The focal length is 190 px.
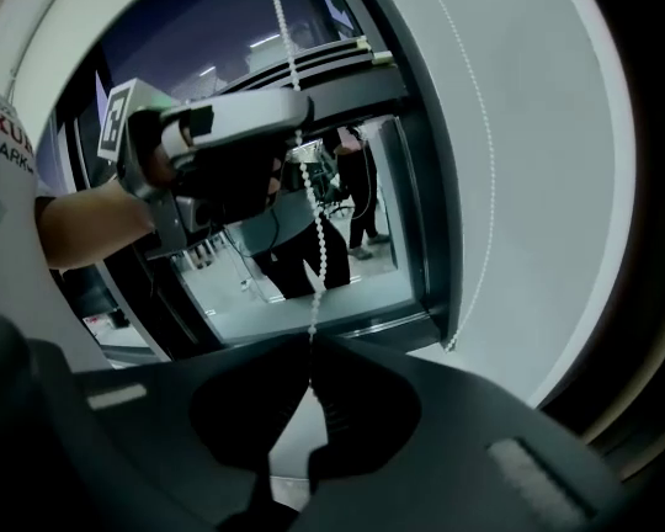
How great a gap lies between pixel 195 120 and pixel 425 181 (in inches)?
15.42

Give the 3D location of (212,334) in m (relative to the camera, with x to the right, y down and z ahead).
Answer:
(-0.530, 0.322, 0.723)

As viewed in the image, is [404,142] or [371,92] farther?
[404,142]

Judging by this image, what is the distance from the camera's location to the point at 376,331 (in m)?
0.606

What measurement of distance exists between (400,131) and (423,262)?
35.0 cm

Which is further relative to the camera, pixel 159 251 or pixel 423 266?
pixel 423 266

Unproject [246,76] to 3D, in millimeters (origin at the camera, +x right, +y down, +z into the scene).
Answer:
(-144, -331, 208)

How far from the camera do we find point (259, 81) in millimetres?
214

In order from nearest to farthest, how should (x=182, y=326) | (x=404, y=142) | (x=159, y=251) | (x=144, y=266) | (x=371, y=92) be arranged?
(x=159, y=251) → (x=371, y=92) → (x=404, y=142) → (x=144, y=266) → (x=182, y=326)

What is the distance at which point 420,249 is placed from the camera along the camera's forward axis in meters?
0.495

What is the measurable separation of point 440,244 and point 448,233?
0.172ft

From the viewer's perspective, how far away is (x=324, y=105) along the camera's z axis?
25.0cm

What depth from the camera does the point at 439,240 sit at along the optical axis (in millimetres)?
382

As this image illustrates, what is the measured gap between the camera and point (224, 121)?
3.07 inches

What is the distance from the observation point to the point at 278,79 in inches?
8.39

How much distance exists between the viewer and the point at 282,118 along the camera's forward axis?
0.085 m

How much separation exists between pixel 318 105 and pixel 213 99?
0.254 m

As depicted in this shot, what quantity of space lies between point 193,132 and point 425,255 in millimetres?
524

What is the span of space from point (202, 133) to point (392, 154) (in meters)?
0.469

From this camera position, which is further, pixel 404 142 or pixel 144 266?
pixel 144 266

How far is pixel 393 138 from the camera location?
382mm

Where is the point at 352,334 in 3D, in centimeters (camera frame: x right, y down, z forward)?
(7.1, 23.3, 62.5)

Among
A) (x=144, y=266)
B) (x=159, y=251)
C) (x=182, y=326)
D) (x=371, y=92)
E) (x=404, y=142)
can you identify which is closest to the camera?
(x=159, y=251)
